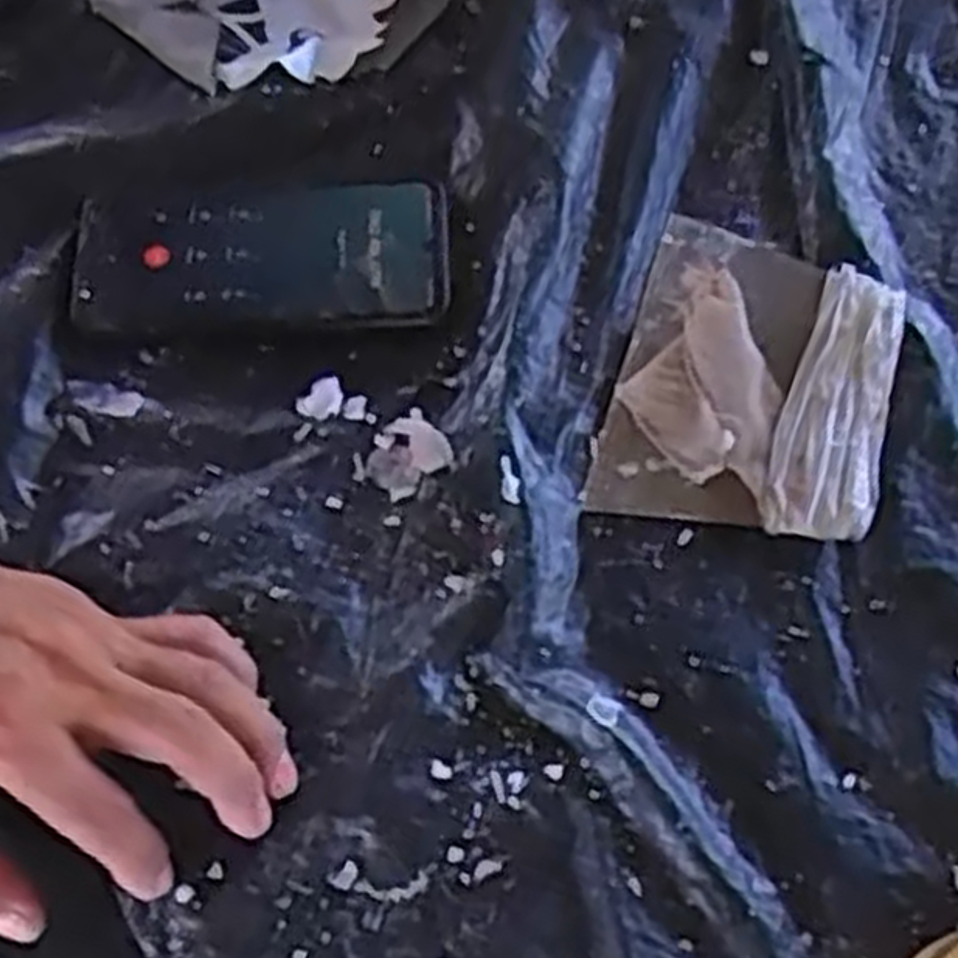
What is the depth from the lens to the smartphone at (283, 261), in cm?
53.5
